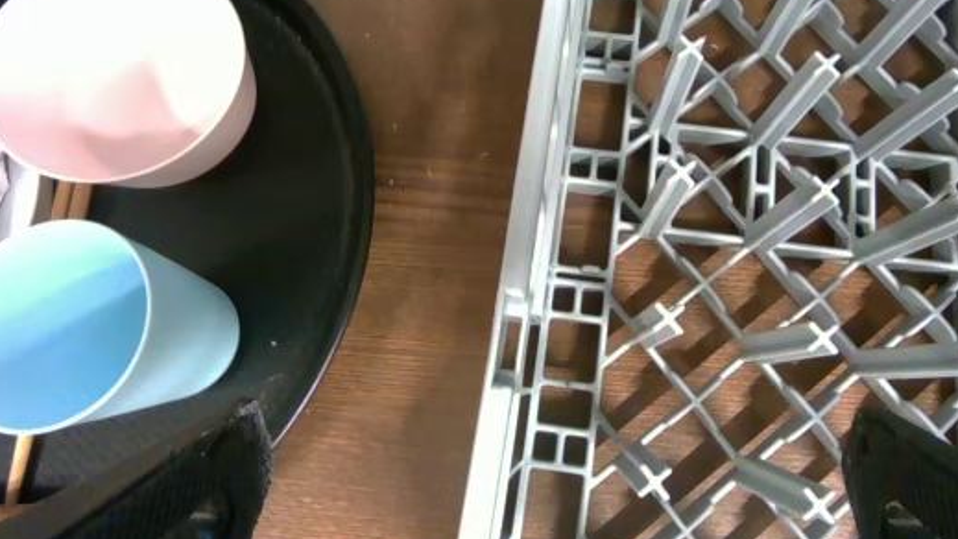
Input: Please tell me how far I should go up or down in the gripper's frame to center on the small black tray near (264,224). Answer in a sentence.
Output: It's 6.4 cm down in the gripper's frame.
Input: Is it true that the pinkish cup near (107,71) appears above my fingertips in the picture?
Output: Yes.
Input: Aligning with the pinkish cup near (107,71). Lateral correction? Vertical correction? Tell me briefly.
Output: Approximately 24.3 cm left and 0.8 cm up.
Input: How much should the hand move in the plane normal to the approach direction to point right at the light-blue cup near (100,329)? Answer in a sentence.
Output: Move the gripper 20.5 cm left and 8.8 cm down.
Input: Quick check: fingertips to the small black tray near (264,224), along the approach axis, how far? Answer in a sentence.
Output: It's 21.0 cm.
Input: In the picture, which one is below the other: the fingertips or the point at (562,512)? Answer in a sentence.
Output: In the picture, the point at (562,512) is below the fingertips.
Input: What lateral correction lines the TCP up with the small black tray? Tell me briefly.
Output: Roughly 15.1 cm left for the small black tray.
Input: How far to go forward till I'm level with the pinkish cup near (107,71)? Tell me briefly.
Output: Something like 25.5 cm.
